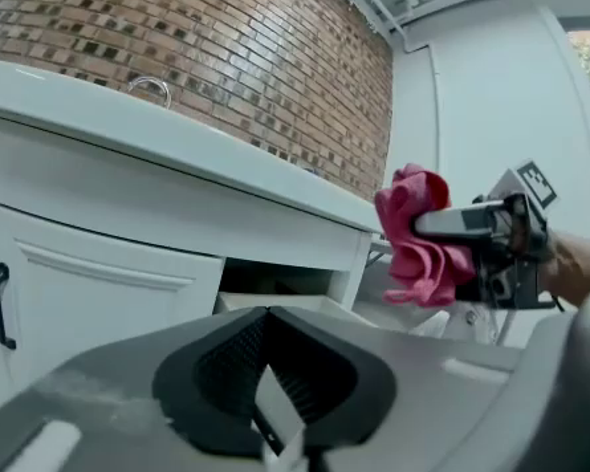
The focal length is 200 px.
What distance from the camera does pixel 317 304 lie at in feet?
1.473

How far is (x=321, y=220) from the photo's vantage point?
0.359m

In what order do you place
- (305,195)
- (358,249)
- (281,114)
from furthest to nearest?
(281,114) > (358,249) > (305,195)

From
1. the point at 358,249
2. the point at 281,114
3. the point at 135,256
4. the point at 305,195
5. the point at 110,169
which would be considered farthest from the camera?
the point at 281,114

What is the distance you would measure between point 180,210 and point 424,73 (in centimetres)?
185.2

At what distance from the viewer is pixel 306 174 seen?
10.63 inches

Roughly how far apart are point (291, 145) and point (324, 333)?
34.10 inches

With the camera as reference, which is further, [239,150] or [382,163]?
[382,163]

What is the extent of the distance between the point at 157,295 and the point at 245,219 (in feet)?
0.504

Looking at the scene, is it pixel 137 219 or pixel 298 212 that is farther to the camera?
pixel 298 212

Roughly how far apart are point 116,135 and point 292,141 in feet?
2.618

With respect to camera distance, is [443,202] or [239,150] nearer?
[443,202]

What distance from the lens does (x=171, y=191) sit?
7.81 inches

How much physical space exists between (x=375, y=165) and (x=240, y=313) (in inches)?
54.53

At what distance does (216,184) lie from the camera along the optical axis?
0.755 ft

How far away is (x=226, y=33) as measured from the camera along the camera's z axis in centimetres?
52.2

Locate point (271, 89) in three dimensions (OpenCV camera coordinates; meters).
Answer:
(-0.082, -0.619, 0.707)

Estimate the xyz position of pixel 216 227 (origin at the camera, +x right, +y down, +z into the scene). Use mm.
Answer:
(-100, -9, 244)

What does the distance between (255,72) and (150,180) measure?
2.525 feet

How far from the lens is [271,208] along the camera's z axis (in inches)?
11.38

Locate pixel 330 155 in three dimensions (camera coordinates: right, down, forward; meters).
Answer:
(0.195, -0.410, 0.990)

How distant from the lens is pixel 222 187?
236 mm

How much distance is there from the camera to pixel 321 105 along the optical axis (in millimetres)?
889
